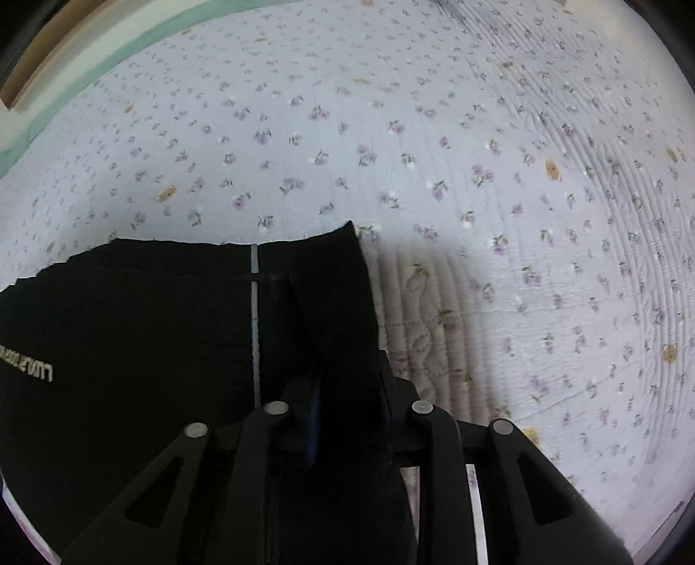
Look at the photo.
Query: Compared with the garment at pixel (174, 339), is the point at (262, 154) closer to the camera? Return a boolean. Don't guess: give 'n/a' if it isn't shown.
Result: false
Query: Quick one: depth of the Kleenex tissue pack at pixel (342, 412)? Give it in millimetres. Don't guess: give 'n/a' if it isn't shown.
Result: n/a
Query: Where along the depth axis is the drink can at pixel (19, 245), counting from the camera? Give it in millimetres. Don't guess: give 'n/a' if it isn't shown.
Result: n/a
